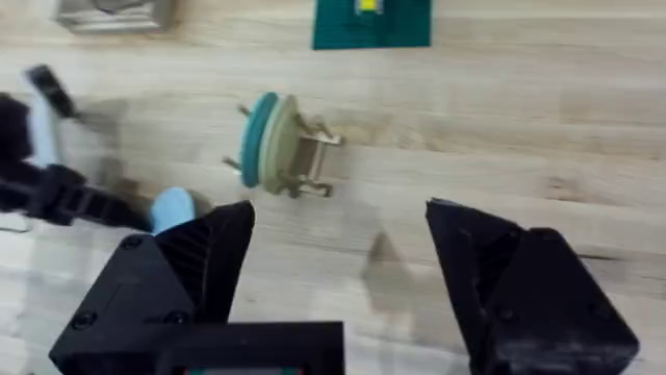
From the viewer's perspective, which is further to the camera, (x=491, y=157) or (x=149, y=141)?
(x=149, y=141)

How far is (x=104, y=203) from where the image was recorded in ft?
1.514

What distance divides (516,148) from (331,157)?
22.3 cm

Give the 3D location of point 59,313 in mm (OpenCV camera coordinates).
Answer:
(-390, 184, 534)

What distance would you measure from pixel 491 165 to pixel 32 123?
55.4 centimetres

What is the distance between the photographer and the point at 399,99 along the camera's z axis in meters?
0.491

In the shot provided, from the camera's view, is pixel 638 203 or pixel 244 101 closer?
pixel 638 203

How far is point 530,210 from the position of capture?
42.9cm

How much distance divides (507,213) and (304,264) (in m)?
0.247

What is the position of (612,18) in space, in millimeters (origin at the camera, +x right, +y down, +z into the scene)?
(330, -197, 456)

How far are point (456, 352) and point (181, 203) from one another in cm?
38.5

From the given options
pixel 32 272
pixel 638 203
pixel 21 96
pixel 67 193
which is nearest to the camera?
pixel 638 203

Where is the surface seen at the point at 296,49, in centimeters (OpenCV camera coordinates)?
(-5.9, -18.9, 54.1)

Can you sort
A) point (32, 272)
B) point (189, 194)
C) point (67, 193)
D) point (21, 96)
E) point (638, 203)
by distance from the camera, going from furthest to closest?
point (21, 96)
point (32, 272)
point (189, 194)
point (67, 193)
point (638, 203)

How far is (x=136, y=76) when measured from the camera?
59.2 centimetres

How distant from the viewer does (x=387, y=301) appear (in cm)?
44.1

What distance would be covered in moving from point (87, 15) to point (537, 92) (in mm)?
670

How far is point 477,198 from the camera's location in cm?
44.4

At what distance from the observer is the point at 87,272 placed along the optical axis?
0.538m

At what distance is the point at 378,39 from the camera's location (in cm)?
51.3

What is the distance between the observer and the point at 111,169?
566 millimetres

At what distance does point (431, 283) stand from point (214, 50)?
44.9 cm

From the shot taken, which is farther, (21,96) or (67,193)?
(21,96)
